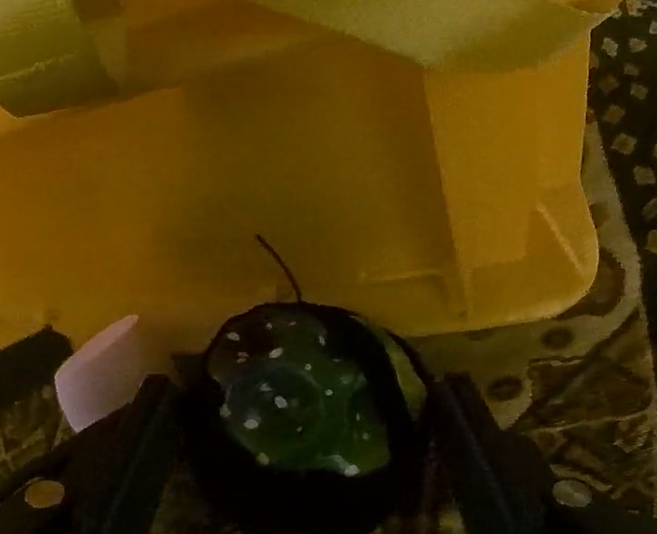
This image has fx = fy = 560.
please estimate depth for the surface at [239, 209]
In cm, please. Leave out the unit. 13.4
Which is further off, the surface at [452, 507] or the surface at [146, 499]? surface at [452, 507]
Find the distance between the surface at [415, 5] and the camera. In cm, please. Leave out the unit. 6.4
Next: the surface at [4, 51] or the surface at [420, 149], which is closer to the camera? surface at [4, 51]
